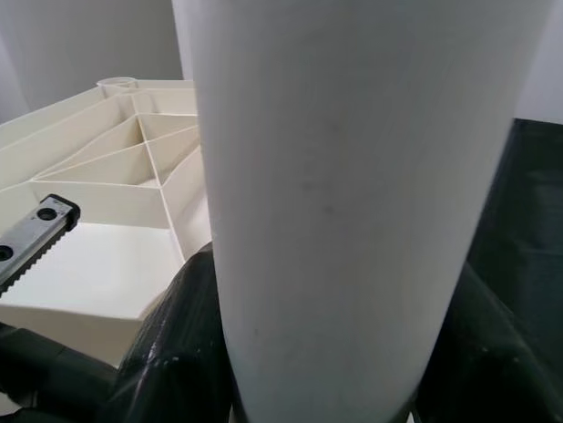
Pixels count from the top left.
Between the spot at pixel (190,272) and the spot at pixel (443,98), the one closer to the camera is the spot at pixel (443,98).
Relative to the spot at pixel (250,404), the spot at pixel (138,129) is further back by 36 cm.
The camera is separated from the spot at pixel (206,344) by 6 cm.
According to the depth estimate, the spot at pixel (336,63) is 4 cm from the camera.
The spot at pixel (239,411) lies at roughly 6 cm from the camera.
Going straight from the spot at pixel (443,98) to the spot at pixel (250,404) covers 5 cm.
